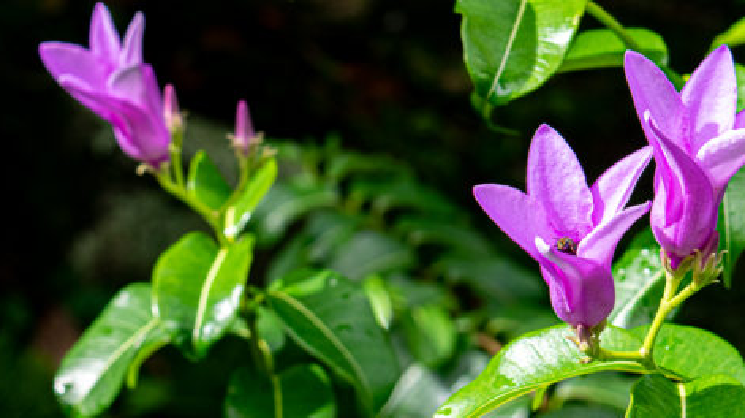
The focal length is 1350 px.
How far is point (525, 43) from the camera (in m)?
0.357
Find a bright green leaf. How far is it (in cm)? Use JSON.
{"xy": [518, 22], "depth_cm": 36.3}
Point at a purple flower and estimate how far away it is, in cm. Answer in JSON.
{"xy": [698, 144], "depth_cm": 31.9}
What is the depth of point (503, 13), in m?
0.365
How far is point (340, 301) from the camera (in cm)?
44.9
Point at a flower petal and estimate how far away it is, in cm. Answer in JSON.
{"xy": [559, 184], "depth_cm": 32.2}
